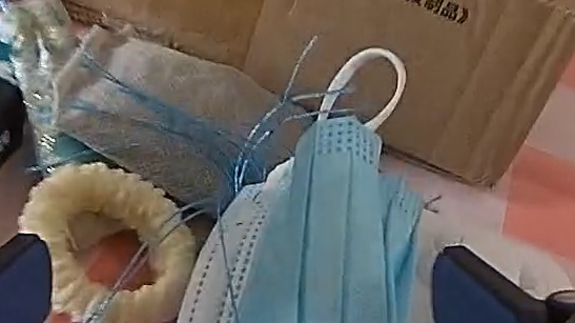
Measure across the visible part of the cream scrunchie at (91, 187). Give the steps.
True size ≈ 4.0 cm
Edges: (77, 320), (134, 176)
Size in the image = √((134 − 77)² + (320 − 176)²) = 155 px
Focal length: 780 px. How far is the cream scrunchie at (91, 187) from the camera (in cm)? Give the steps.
Distance = focal length × true size ÷ size in the image = 780 × 4.0 ÷ 155 = 20.1 cm
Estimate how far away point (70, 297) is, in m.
0.186
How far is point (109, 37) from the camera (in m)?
0.245
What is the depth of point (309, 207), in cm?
17.7
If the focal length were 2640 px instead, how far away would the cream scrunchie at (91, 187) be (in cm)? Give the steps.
Distance = focal length × true size ÷ size in the image = 2640 × 4.0 ÷ 155 = 68.1 cm
